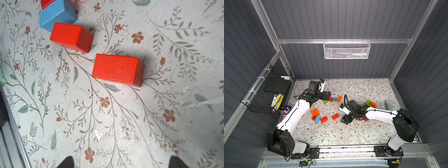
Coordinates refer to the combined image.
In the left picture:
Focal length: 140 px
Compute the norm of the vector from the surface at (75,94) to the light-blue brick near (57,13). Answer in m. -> 0.124 m.
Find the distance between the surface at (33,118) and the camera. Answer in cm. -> 26.1 cm.
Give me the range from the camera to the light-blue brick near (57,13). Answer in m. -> 0.228 m.
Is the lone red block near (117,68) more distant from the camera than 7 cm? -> Yes.
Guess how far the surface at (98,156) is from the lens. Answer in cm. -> 18.8 cm.
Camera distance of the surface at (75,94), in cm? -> 22.3 cm.
